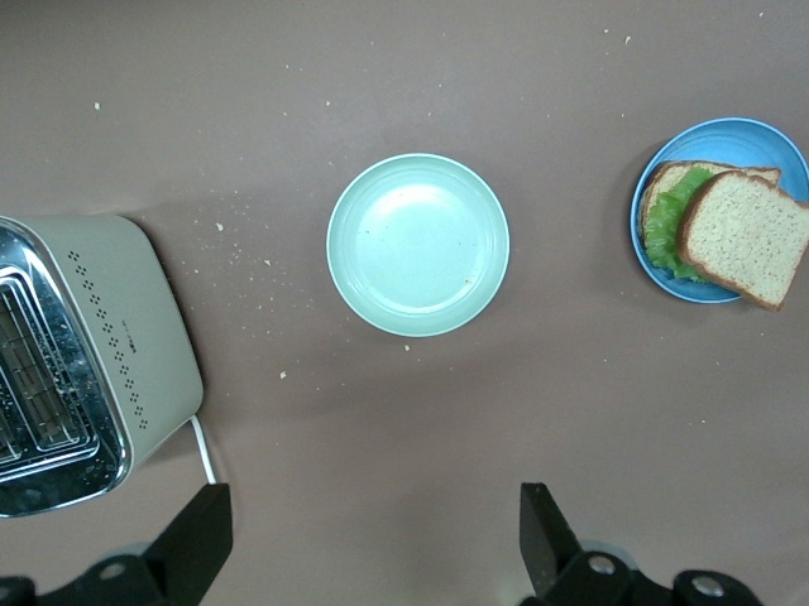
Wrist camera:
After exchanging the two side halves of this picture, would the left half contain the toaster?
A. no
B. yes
A.
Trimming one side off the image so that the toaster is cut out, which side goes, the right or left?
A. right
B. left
B.
